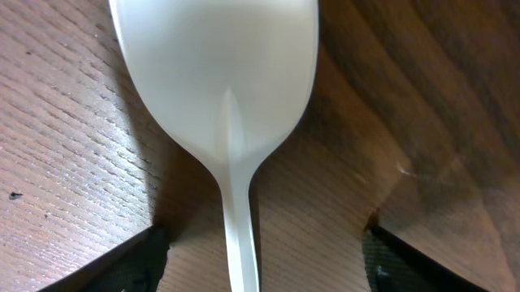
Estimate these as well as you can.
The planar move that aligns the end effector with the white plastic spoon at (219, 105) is 0.3 in to the left and 2.1 in up.
